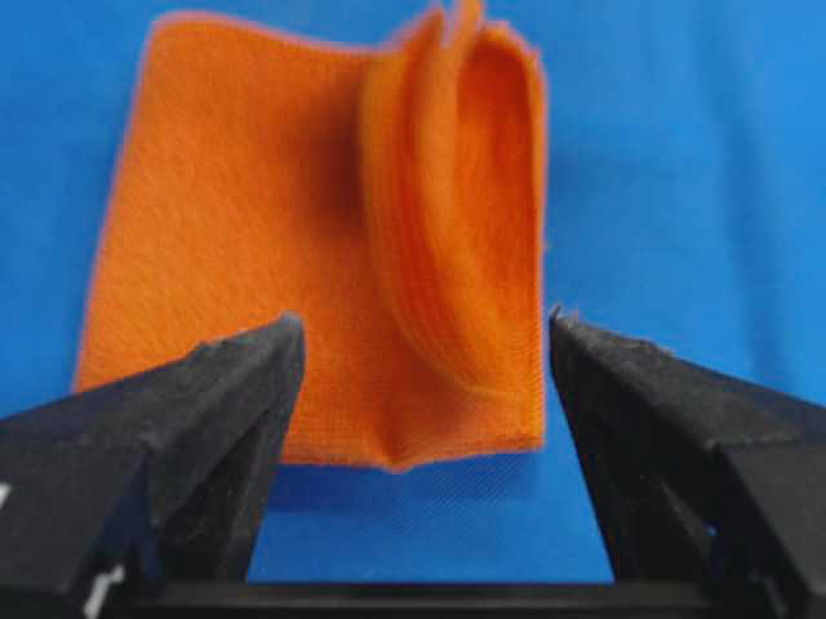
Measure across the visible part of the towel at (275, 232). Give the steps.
Real span ≈ 14.4 cm
Edges: (104, 231), (542, 235)
Span in the image = √((542 - 104)² + (235 - 231)²) = 438 px
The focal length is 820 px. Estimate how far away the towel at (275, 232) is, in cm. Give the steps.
Distance = focal length × real span / span in the image = 820 × 14.4 / 438 = 27.0 cm
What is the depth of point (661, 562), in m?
0.111
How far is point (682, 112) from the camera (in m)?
0.288
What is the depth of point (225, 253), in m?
0.268
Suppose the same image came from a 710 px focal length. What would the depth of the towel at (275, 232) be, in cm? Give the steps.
Distance = focal length × real span / span in the image = 710 × 14.4 / 438 = 23.3 cm
